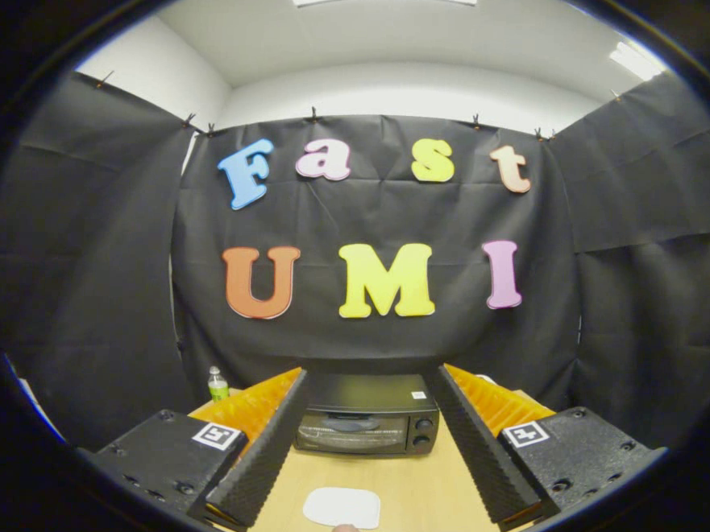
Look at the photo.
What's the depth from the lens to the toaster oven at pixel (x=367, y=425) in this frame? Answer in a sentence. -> The estimated depth of the toaster oven at pixel (x=367, y=425) from the camera is 45.0 cm.
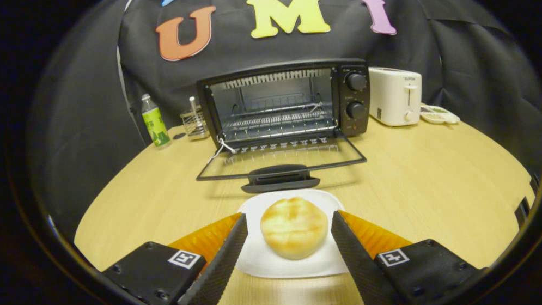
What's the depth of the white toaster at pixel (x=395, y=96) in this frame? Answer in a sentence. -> The estimated depth of the white toaster at pixel (x=395, y=96) from the camera is 32.3 cm.
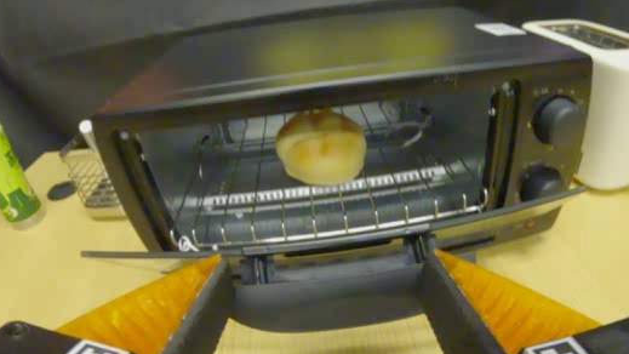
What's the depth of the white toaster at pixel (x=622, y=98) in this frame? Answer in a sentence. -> The estimated depth of the white toaster at pixel (x=622, y=98) from the camera is 27.3 cm.
